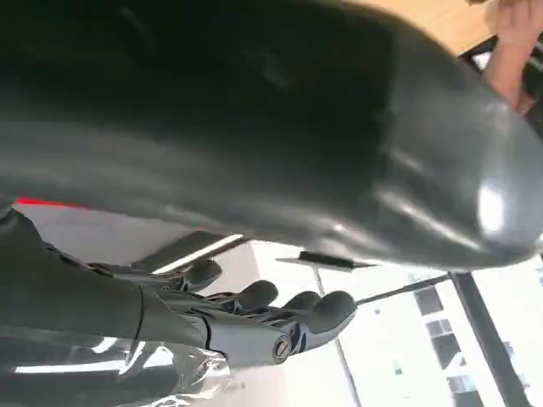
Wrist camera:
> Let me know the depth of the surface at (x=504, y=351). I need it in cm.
The depth is 300.5 cm.
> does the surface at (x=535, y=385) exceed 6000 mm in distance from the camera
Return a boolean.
False
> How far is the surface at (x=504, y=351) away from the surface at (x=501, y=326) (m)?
0.216 m or so.
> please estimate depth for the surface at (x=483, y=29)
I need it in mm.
Maybe 703 mm.
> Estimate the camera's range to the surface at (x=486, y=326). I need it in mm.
About 3069 mm from the camera.
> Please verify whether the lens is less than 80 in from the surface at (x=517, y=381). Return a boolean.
False
